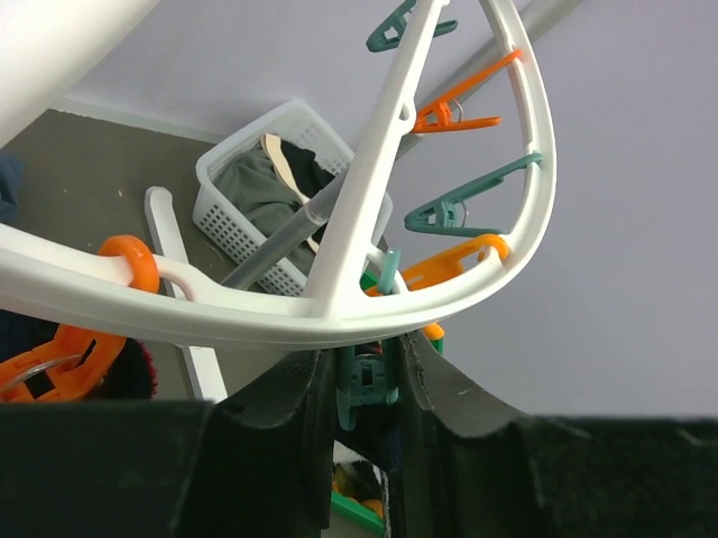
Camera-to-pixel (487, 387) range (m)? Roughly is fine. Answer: 0.86 m
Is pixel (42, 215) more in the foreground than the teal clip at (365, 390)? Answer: nope
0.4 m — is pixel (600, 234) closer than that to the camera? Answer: nope
